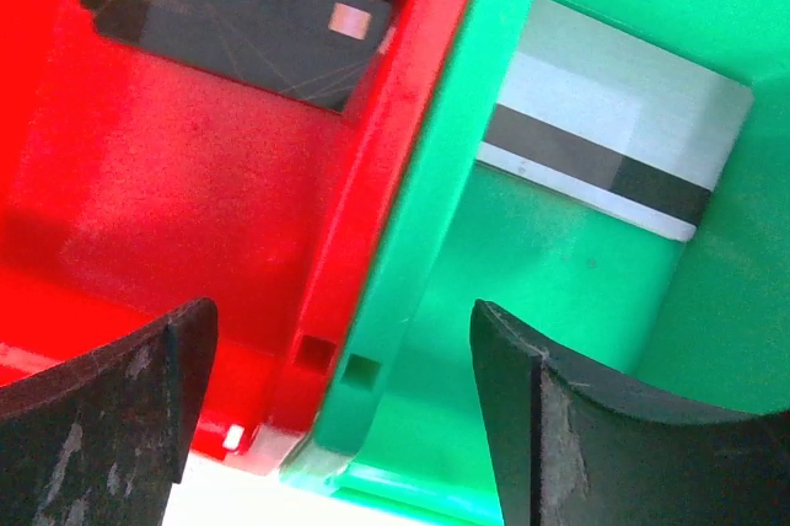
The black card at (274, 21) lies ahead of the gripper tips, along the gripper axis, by 8cm.
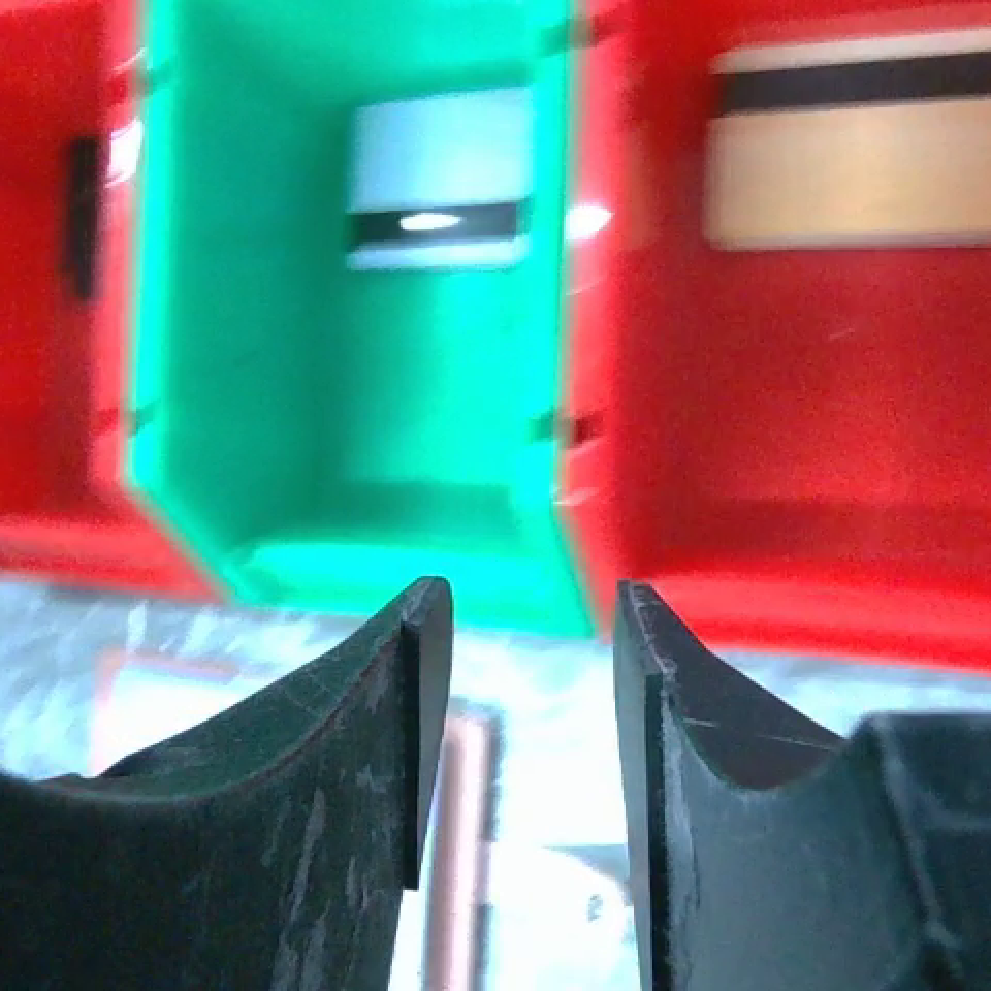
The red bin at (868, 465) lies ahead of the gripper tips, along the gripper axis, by 9cm.
